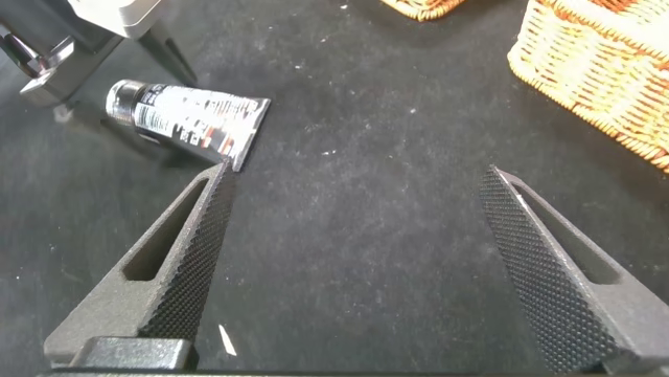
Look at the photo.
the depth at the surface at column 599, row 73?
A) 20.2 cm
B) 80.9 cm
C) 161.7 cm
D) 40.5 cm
A) 20.2 cm
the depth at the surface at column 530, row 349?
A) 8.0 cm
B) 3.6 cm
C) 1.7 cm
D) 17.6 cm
D) 17.6 cm
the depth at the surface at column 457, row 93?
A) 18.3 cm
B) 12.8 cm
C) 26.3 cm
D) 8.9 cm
C) 26.3 cm
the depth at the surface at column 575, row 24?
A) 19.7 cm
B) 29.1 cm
A) 19.7 cm
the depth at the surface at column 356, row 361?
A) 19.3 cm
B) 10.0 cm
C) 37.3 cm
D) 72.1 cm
A) 19.3 cm
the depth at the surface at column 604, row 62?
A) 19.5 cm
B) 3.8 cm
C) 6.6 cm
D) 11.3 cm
A) 19.5 cm
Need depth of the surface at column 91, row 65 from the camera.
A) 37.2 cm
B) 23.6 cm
B) 23.6 cm
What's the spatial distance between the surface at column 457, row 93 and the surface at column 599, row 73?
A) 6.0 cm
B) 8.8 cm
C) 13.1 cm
B) 8.8 cm
